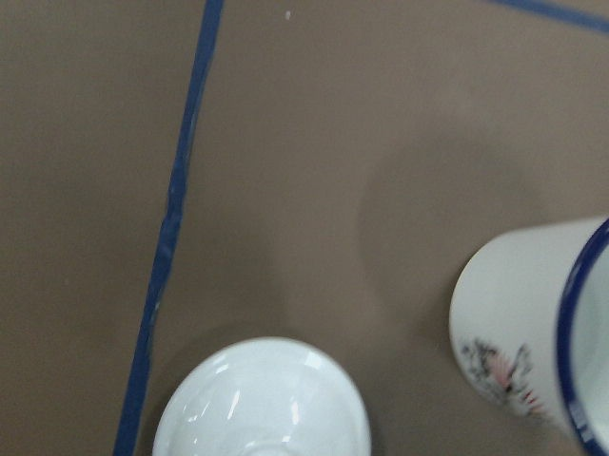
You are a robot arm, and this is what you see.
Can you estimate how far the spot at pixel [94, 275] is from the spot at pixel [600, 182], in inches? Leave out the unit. 11.7
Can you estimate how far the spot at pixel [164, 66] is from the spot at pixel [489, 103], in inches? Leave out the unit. 7.4
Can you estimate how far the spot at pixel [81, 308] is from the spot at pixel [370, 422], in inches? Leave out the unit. 6.4
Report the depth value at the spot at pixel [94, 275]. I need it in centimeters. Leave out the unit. 22.6
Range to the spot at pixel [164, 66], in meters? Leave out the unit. 0.238
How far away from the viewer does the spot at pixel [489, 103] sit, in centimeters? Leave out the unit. 26.3
